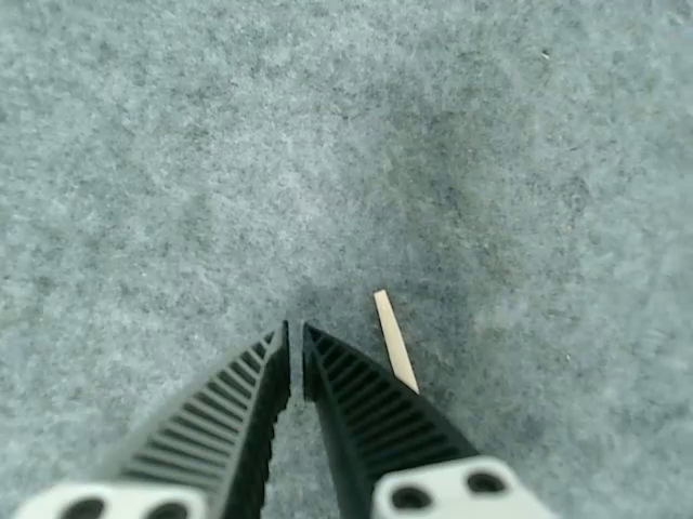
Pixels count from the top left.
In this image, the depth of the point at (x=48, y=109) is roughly 17.8cm.
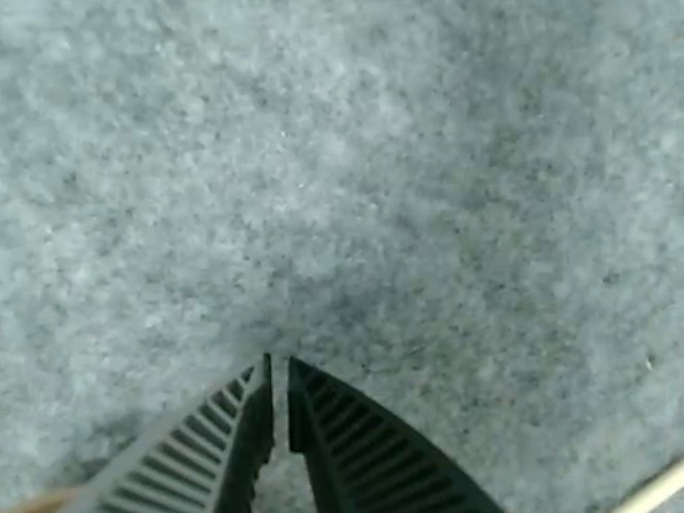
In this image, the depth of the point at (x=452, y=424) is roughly 15.1cm.
